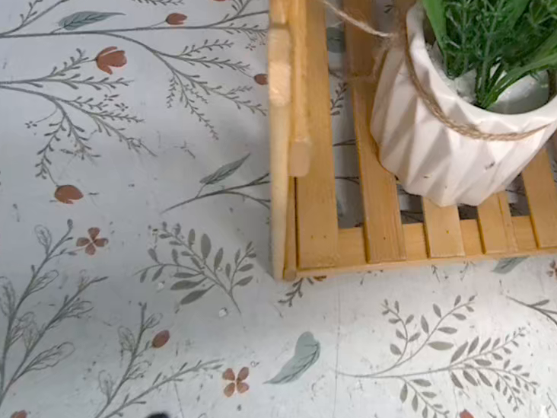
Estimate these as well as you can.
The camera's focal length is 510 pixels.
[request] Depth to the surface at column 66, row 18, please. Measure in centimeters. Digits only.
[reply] 32.2
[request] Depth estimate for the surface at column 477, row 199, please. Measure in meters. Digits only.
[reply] 0.256
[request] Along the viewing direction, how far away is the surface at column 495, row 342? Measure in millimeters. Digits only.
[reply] 261
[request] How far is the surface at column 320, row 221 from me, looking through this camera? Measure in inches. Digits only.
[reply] 10.3
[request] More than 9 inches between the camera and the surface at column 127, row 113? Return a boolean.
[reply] True
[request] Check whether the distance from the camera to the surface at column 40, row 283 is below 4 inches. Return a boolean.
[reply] False
